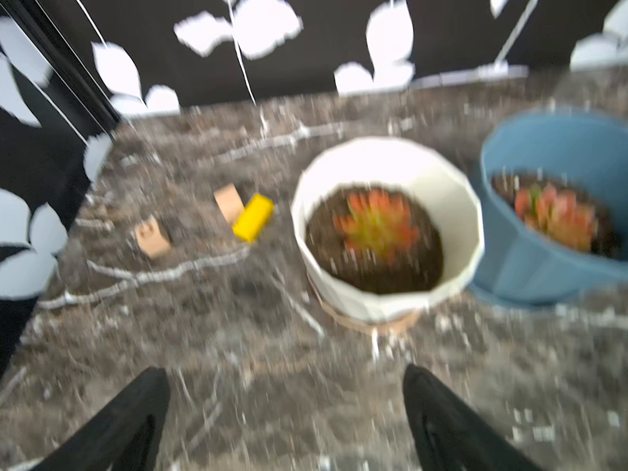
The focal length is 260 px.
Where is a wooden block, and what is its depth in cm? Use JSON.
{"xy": [153, 244], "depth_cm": 33.8}
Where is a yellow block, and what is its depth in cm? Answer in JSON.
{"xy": [258, 211], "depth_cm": 35.1}
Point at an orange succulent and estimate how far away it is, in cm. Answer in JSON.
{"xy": [375, 228], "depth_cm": 21.9}
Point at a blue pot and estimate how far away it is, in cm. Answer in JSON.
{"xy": [535, 272], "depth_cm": 20.0}
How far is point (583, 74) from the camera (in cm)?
42.2
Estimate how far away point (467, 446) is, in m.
0.064
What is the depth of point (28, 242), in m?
0.385
